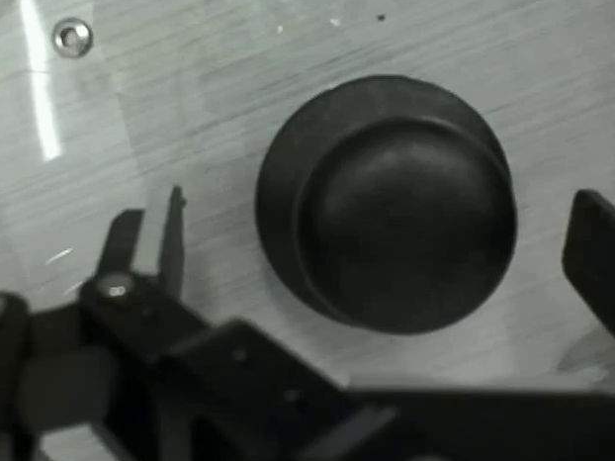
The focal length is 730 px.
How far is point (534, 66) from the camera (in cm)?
20.5
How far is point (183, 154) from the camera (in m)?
0.209
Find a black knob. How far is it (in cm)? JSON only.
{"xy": [387, 206], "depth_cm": 15.3}
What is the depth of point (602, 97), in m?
0.206
